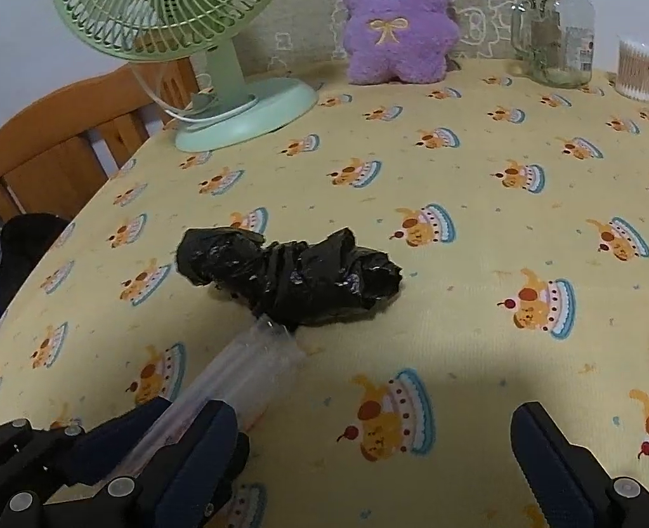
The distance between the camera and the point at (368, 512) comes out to 11 centimeters.
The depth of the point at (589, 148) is 25 centimeters.
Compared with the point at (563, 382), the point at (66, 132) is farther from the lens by 53 centimeters.
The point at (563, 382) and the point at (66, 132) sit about 90 centimeters from each other.
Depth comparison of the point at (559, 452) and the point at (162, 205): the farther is the point at (162, 205).
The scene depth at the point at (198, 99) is 43 centimeters.
